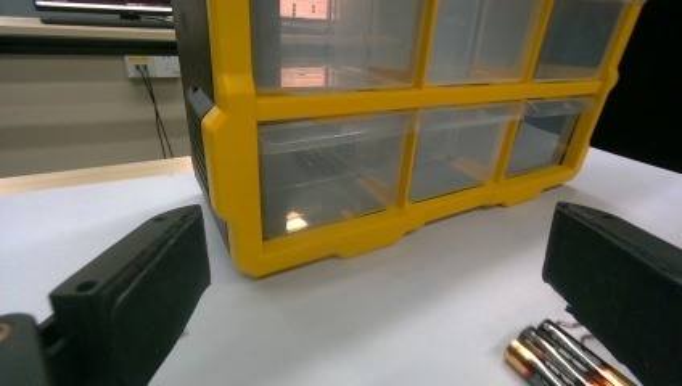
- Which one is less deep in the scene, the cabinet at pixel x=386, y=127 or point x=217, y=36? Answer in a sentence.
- The cabinet at pixel x=386, y=127 and point x=217, y=36 differ in depth, and the closer of them is point x=217, y=36.
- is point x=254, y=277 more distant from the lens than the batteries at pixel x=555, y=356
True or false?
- true
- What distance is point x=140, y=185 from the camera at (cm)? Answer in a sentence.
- Looking through the camera, point x=140, y=185 is about 33.4 centimetres away.
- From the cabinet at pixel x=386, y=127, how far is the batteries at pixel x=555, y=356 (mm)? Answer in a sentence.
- Going straight from the cabinet at pixel x=386, y=127 to the batteries at pixel x=555, y=356 covers 160 millimetres.
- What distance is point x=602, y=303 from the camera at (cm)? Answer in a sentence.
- In camera coordinates, point x=602, y=303 has a depth of 6.8 centimetres.
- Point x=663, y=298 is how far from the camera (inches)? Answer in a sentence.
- Point x=663, y=298 has a depth from the camera of 2.3 inches.
